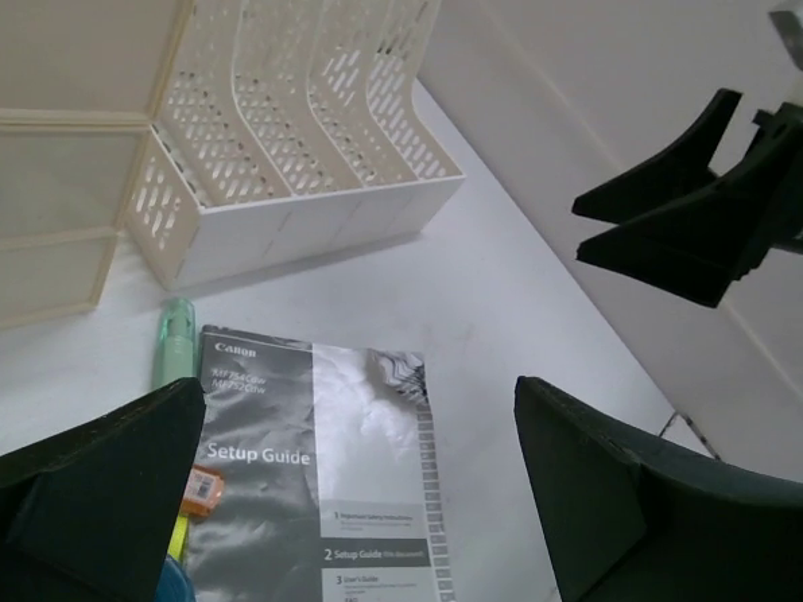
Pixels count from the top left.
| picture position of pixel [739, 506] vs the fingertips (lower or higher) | lower |
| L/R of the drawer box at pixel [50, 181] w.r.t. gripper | left |
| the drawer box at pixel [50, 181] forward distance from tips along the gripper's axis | 0.129 m |
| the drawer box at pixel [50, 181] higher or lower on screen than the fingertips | higher |
